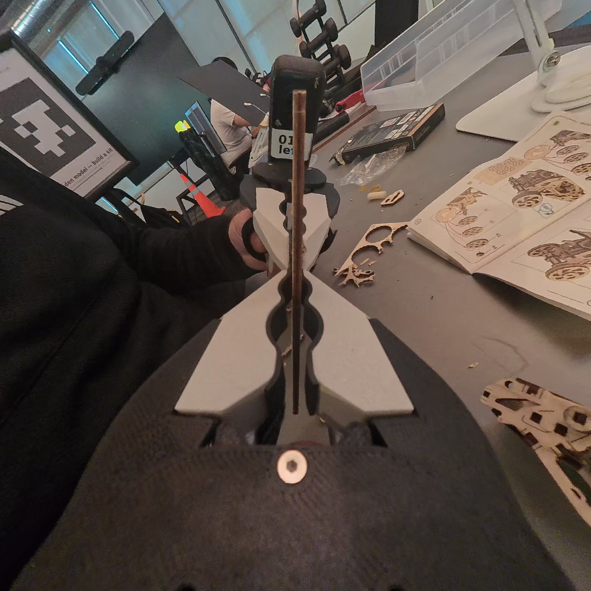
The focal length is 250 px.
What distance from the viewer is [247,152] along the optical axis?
2075mm

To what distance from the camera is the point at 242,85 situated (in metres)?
1.026

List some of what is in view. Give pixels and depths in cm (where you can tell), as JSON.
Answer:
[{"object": "open instruction booklet", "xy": [512, 223], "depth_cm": 20.7}, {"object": "black box", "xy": [393, 130], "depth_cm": 42.8}, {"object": "clear organiser", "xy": [447, 54]}, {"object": "thin wooden sheet", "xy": [299, 223], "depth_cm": 10.5}]

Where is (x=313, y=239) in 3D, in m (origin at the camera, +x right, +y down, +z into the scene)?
(0.013, -0.040, 0.177)

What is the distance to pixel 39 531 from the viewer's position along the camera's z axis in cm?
15.5

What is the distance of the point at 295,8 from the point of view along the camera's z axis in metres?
1.702

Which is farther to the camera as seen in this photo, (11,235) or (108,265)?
(108,265)

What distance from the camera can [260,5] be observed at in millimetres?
3665

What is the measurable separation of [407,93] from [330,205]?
45.6 cm

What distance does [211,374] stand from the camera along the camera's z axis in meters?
0.073

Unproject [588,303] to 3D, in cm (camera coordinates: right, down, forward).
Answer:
(16.0, 0.4, 13.5)

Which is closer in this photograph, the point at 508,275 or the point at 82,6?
the point at 508,275

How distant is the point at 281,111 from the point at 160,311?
0.241 m

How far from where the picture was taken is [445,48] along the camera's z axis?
423 mm

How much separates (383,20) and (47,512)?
6.707 ft

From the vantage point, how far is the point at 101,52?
139.44 inches

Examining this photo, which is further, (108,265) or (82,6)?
(82,6)

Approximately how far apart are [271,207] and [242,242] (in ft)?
0.299
